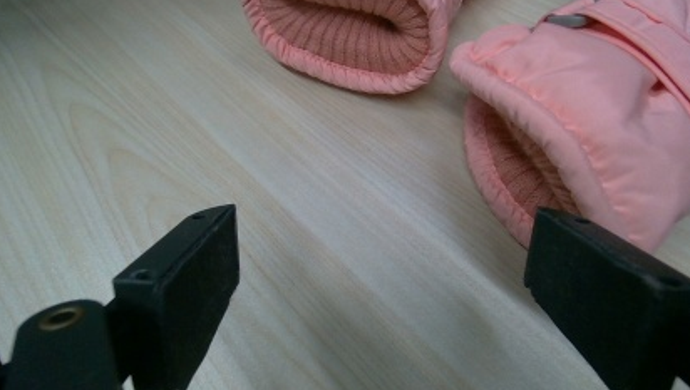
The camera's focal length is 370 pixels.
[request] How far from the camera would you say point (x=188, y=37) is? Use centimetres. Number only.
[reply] 20.1
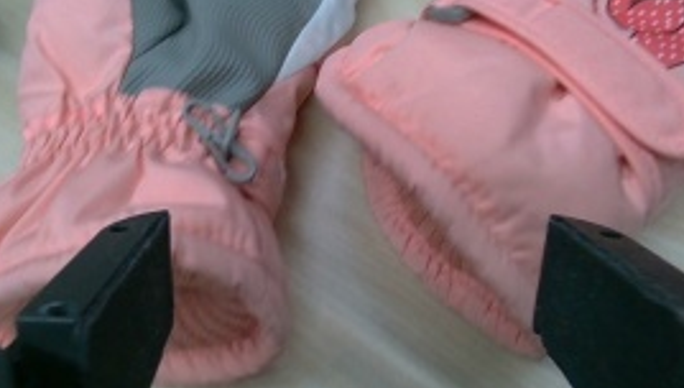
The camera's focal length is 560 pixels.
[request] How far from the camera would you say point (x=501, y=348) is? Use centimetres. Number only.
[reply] 14.6
